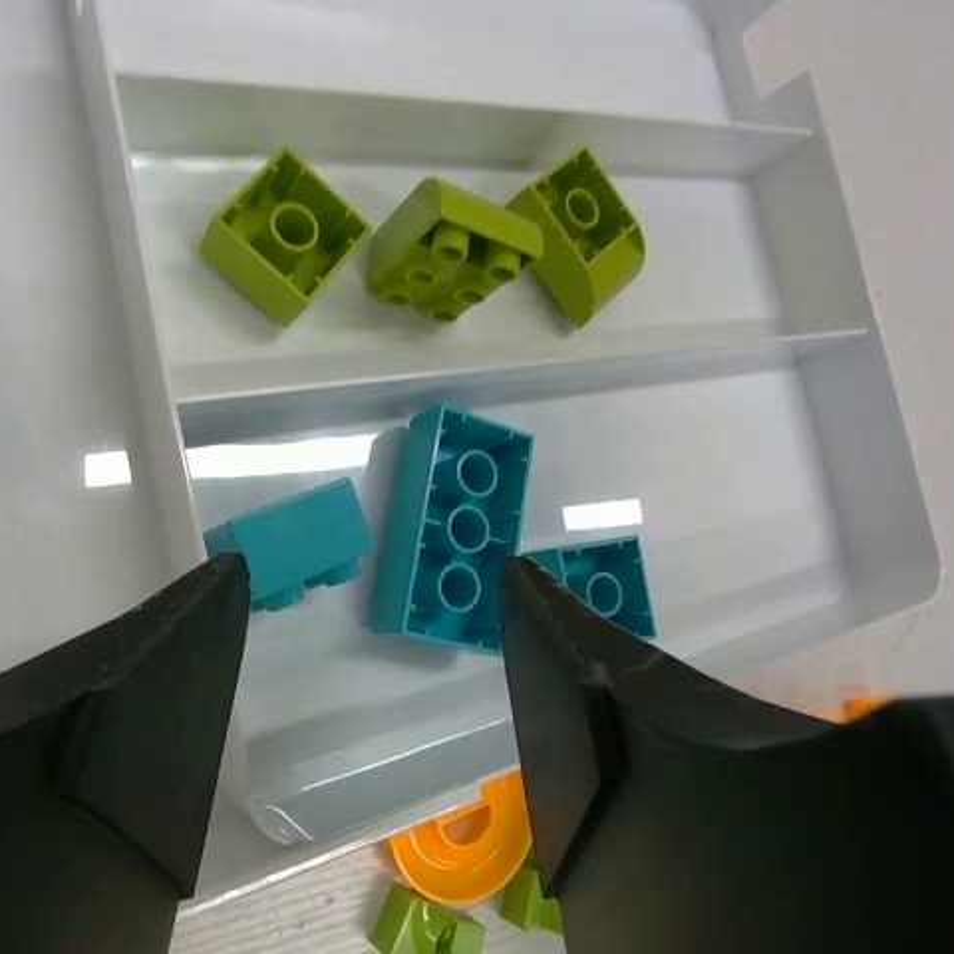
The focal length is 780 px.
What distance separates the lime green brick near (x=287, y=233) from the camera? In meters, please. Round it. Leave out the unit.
0.21
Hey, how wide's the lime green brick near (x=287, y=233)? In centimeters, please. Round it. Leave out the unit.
4
